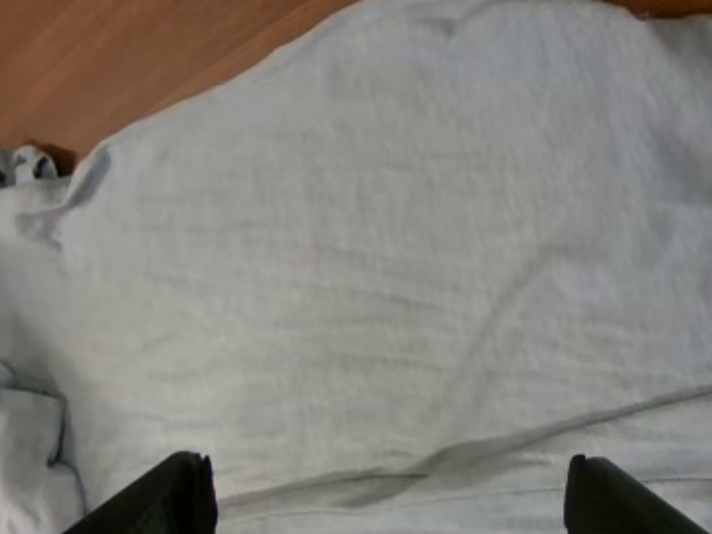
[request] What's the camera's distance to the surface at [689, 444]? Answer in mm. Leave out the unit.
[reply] 217
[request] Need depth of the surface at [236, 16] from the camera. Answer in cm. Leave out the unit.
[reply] 31.9
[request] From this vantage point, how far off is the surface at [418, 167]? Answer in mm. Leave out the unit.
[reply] 269
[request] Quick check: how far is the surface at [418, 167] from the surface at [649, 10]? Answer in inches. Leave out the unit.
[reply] 4.1
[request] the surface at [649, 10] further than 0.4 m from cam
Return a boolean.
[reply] false
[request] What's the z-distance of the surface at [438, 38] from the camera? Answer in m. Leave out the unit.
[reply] 0.258
